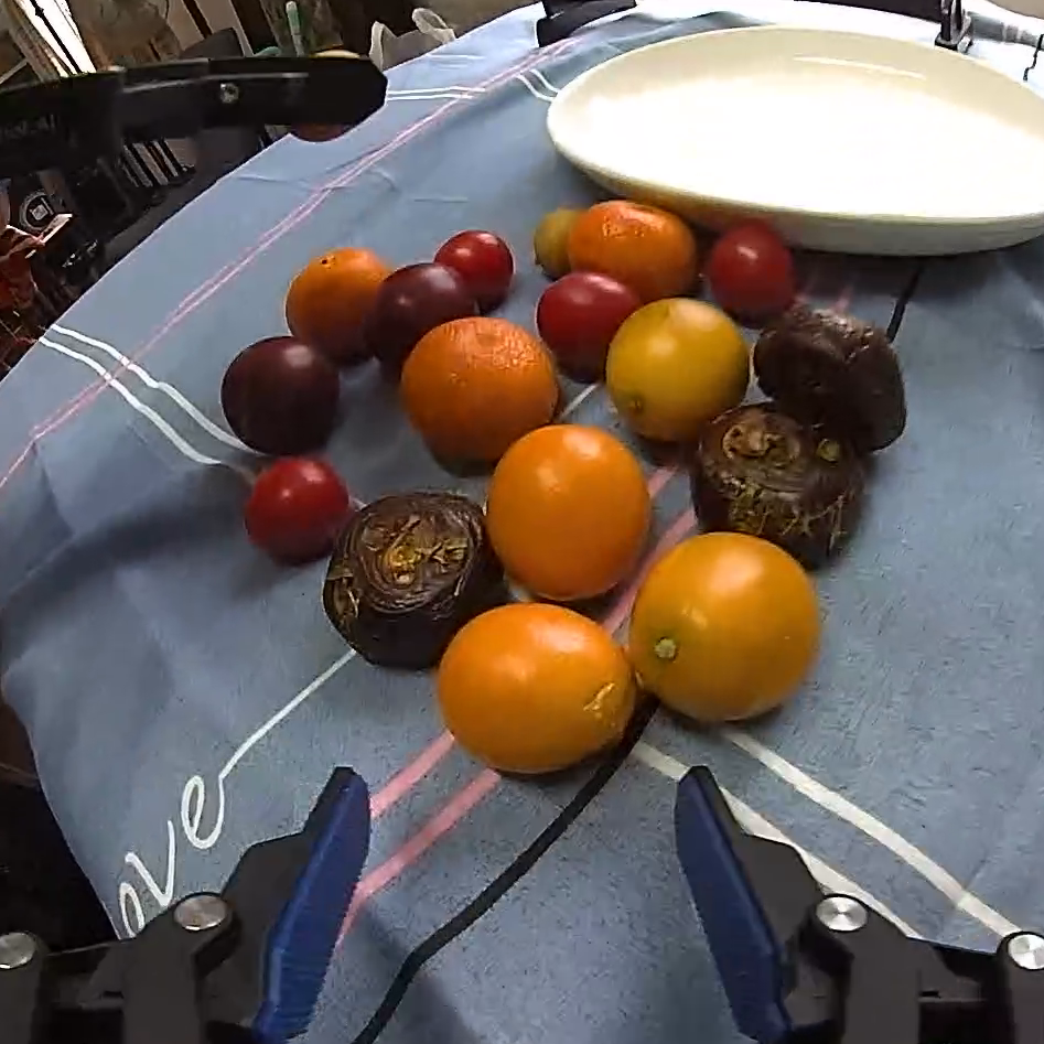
- Any idea how wide the orange fruit at (535,687) is? Report lengths in centimetres. Use a full sentence.
- To fit around the orange fruit at (535,687), the fingers should spread 3.6cm.
- Depth reading at the orange fruit at (535,687)? Report lengths in centimetres. Use a full sentence.
- The orange fruit at (535,687) is at a depth of 12.1cm.
- Depth reading at the red tomato at (297,508)? Report lengths in centimetres. Use a full sentence.
- The image puts the red tomato at (297,508) at a depth of 18.0cm.
